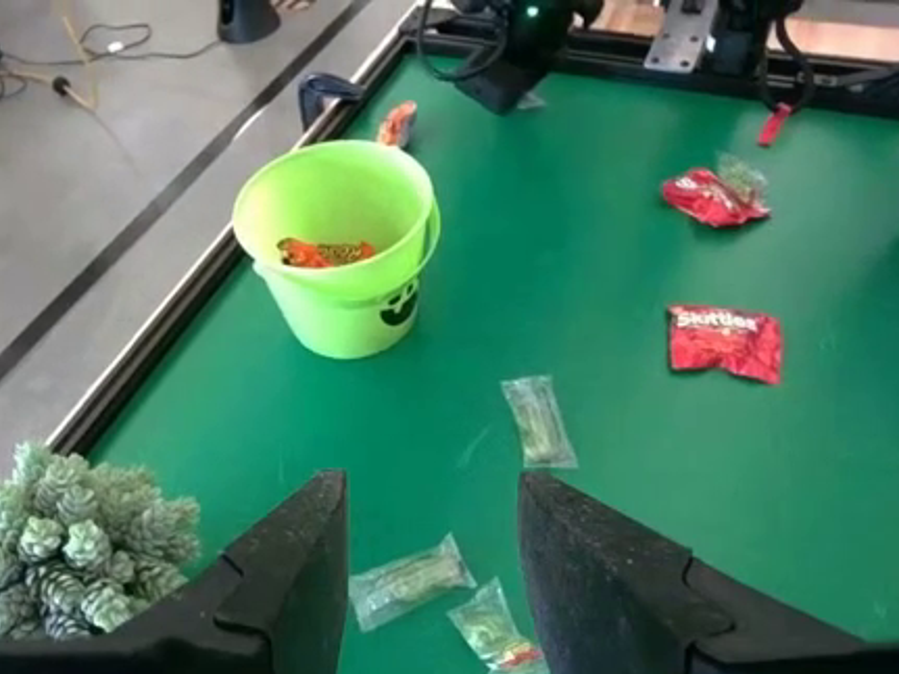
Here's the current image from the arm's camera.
Question: Which horizontal direction does the red candy wrapper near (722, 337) take toward the spiky plant in this image, right or left?
[A] left
[B] right
Answer: A

Question: If a person carried the red candy wrapper to the spiky plant, would they be moving it farther from the camera or closer to the camera?
[A] closer
[B] farther
Answer: A

Question: For moving the red candy wrapper to the spiky plant, state the direction in the image: up or down.
[A] down
[B] up
Answer: A

